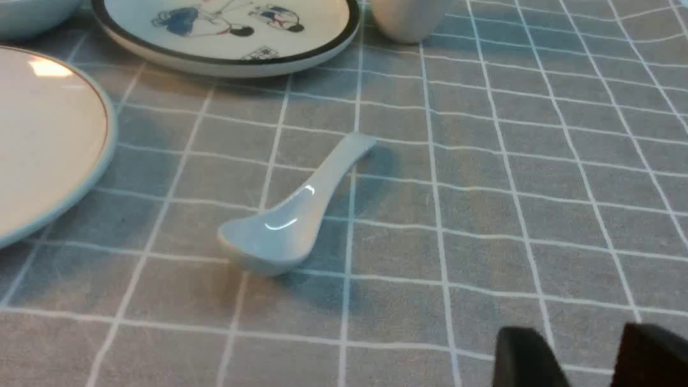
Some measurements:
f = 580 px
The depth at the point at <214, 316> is 259 mm.
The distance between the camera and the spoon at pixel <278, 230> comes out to 280 mm.
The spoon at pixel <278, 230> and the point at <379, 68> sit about 200 mm from each other.
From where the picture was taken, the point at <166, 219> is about 299 mm away.
